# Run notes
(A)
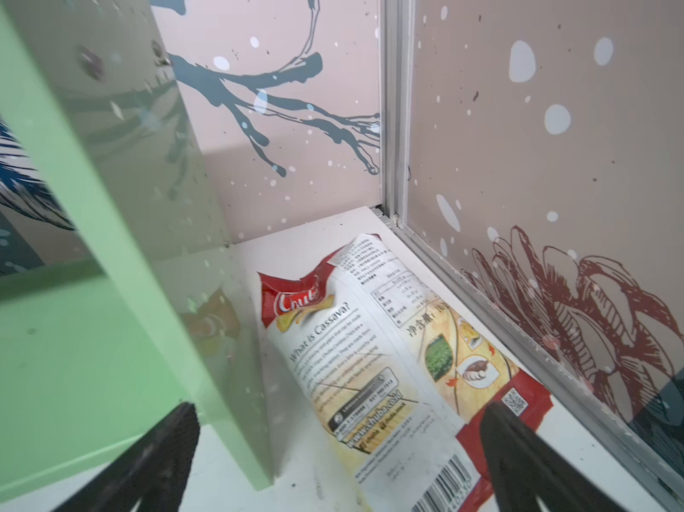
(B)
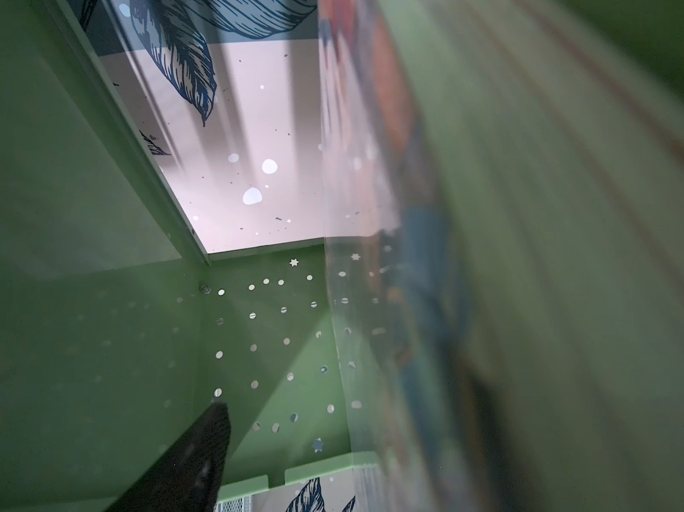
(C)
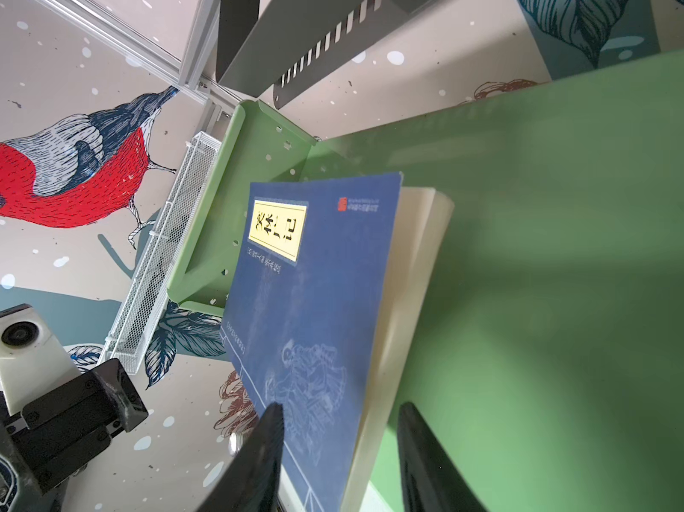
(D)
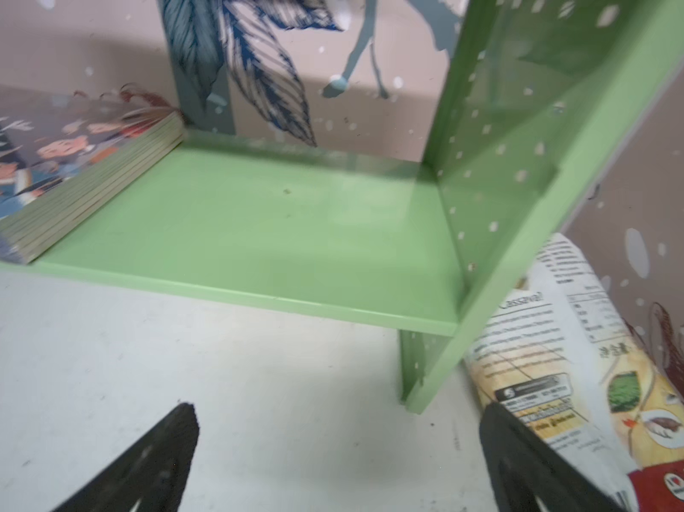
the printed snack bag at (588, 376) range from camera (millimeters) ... 235
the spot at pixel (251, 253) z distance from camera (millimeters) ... 184
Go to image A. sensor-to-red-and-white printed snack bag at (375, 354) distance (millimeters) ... 245
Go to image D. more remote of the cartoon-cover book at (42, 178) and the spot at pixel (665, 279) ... spot at pixel (665, 279)
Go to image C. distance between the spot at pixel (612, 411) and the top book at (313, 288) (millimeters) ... 121
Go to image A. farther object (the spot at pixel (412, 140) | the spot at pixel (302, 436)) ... spot at pixel (412, 140)
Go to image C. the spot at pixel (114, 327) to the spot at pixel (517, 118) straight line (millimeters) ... 725
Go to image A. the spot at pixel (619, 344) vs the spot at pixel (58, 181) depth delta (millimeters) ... 184
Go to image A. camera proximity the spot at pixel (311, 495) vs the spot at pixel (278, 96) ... spot at pixel (311, 495)
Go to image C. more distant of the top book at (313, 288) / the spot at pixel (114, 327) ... spot at pixel (114, 327)
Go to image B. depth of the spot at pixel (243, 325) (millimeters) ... 274
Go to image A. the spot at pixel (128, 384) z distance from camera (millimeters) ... 169
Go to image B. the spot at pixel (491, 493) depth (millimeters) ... 72
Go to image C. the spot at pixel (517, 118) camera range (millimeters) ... 138
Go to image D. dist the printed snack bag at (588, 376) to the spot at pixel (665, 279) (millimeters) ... 231
